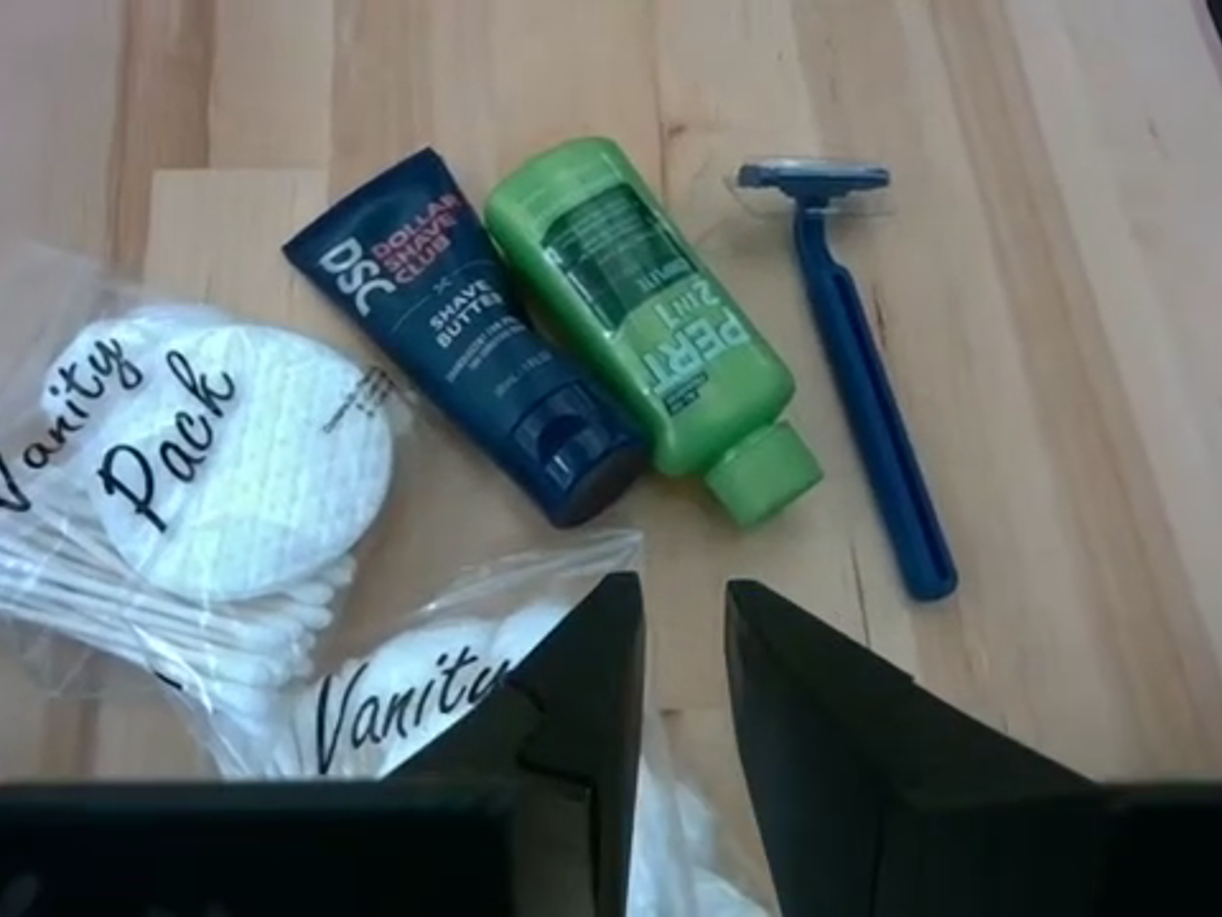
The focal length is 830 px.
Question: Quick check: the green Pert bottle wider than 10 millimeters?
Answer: yes

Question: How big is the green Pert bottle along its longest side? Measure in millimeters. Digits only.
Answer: 98

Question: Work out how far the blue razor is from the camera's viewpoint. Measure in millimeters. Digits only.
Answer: 199

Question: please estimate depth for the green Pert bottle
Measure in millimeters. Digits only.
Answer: 180

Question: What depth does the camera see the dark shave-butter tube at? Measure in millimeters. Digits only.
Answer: 178

